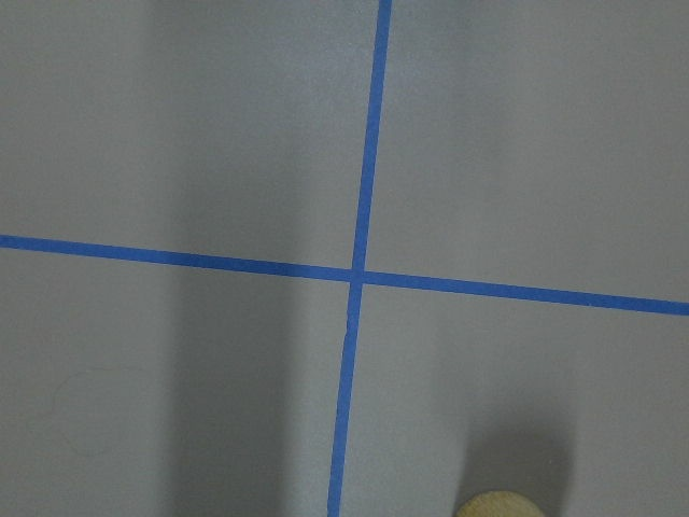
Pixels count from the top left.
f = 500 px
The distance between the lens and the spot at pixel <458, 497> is 38cm.
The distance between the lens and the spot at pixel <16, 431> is 39cm.
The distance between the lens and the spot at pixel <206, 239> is 39cm.
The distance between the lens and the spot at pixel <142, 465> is 39cm.
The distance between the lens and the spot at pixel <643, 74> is 38cm.
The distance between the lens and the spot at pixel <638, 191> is 38cm.
